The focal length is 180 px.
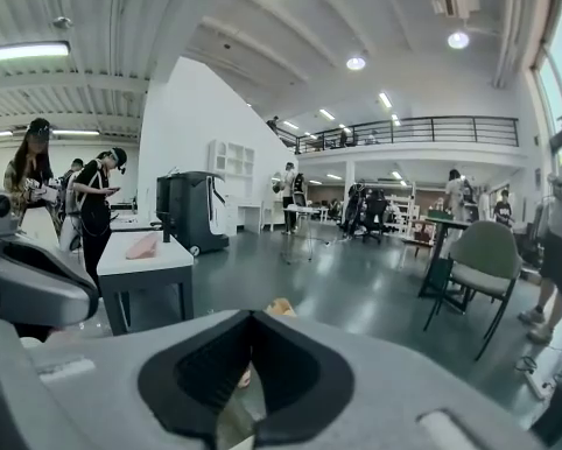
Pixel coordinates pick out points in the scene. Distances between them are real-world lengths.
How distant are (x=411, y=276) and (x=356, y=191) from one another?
313.8 cm

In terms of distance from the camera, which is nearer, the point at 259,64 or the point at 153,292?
the point at 153,292

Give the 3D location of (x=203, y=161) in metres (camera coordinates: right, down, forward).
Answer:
(-1.450, -1.222, 3.009)

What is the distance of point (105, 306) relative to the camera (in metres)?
0.453

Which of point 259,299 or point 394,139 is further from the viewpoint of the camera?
point 394,139

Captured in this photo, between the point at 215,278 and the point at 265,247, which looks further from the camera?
the point at 265,247

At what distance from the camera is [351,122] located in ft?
25.499

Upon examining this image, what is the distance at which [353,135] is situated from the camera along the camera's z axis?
19.651ft

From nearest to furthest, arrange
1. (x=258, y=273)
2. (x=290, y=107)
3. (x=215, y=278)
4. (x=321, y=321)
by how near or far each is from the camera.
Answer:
(x=321, y=321)
(x=215, y=278)
(x=258, y=273)
(x=290, y=107)

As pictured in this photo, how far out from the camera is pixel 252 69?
537.4 cm

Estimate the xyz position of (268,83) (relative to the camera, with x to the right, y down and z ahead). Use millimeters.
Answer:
(-337, -6015, 6253)

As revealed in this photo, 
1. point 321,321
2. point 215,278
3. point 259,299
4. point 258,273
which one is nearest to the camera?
point 321,321

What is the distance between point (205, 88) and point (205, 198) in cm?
261.2

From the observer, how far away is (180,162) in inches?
103.82

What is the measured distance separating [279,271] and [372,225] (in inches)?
116.66

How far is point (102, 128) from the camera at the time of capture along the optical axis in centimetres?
251.1

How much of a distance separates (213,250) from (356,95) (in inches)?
280.34

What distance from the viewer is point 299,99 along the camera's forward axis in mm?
6606

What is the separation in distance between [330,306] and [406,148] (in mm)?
5592

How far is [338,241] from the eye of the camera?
383.7cm

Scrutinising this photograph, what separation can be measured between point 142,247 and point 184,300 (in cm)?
36.7

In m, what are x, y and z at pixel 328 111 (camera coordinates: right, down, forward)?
(2.297, -5.175, 7.241)

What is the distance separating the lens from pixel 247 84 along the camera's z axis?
6149 millimetres
